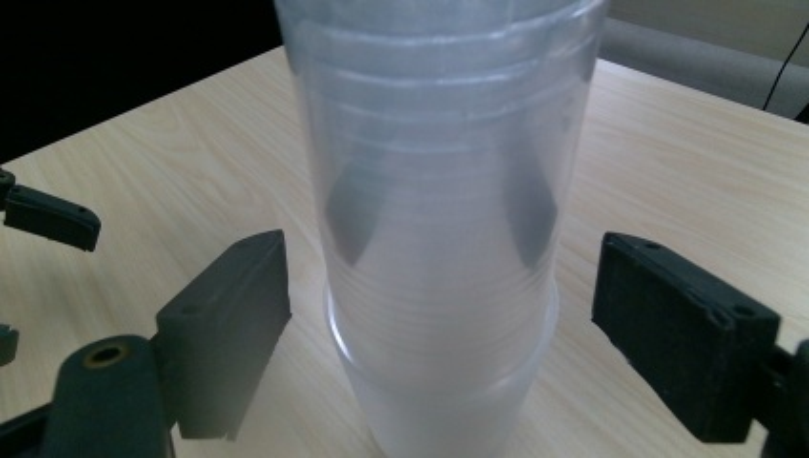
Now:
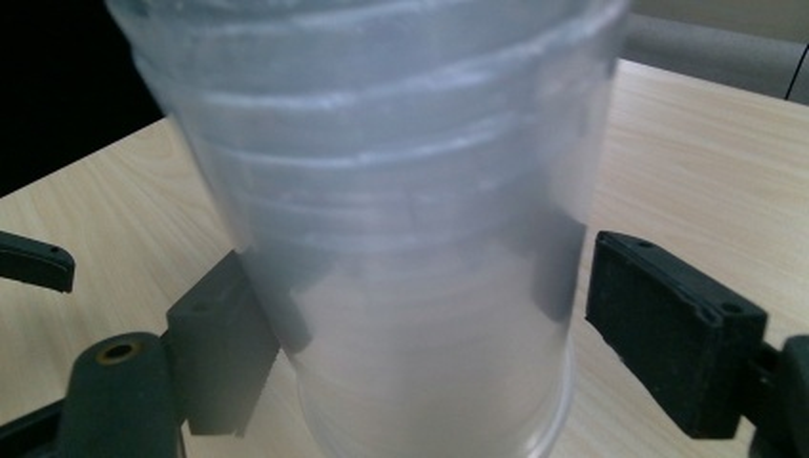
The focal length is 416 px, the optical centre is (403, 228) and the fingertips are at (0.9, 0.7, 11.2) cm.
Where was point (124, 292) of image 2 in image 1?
[136, 255]
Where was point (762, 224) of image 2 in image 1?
[725, 215]
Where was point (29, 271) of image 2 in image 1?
[56, 229]
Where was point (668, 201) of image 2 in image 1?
[644, 192]
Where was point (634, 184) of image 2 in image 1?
[614, 175]
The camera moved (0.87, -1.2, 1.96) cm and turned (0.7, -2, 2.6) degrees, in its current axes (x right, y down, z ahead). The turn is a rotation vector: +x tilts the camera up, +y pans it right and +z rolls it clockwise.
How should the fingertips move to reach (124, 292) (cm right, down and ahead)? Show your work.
In image 1: (136, 255)
Lens distortion: small
Without the rotation = (136, 255) rotated by (-0.7, 2, -2.6) degrees = (157, 271)
Disparity in x = 157 - 124 = 33 px
Pixels from centre = 157 - 403 = -246 px
Depth = (focal length * move right - pixels from centre * move ahead) / disparity = (416 * 0.87 - (-246) * 1.96) / 33 = (361.92 - (-482.16)) / 33 = 844.08 / 33 = 25.6 cm
Right of the camera = (x - centre x) * depth / focal length = (124 - 403) * 25.6 / 416 = -17.2 cm
Down from the camera = (y - centre y) * depth / focal length = (292 - 228) * 25.6 / 416 = 3.9 cm
From the fingertips = (right, down, depth) - fingertips = (-17.2, 3.9, 25.6) - (0.9, 0.7, 11.2) = (-18.1, 3.2, 14.4) cm
Would the fingertips close on that exact spot? no
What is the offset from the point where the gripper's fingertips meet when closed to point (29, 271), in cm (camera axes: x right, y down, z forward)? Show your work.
In image 1: (56, 229)
Lens distortion: small
Without the rotation = (56, 229) rotated by (-0.7, 2, -2.6) degrees = (80, 249)
Disparity in x = 80 - 29 = 51 px
Pixels from centre = 80 - 403 = -323 px
Depth = (focal length * move right - pixels from centre * move ahead) / disparity = (416 * 0.87 - (-323) * 1.96) / 51 = (361.92 - (-633.08)) / 51 = 995 / 51 = 19.5 cm
Right of the camera: about -17.7 cm
Down from the camera: about 2.1 cm
From the fingertips = (right, down, depth) - fingertips = (-17.7, 2.1, 19.5) - (0.9, 0.7, 11.2) = (-18.6, 1.4, 8.3) cm
Would the fingertips close on that exact spot? no
